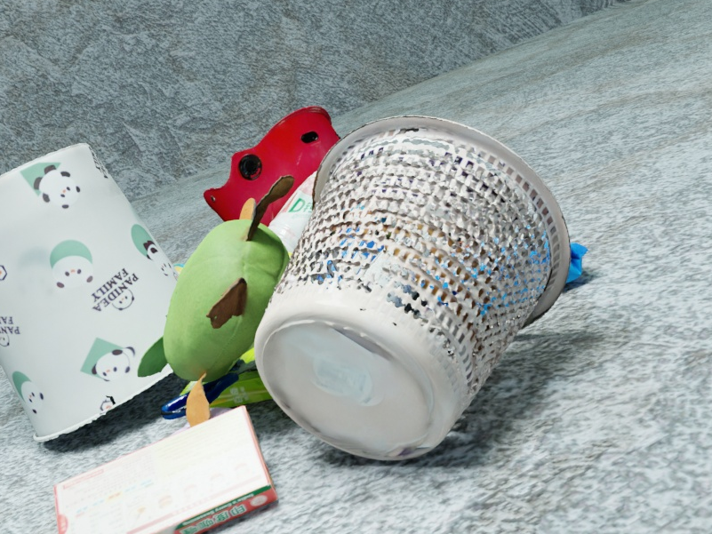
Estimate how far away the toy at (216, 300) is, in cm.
70.3
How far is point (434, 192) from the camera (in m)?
1.03
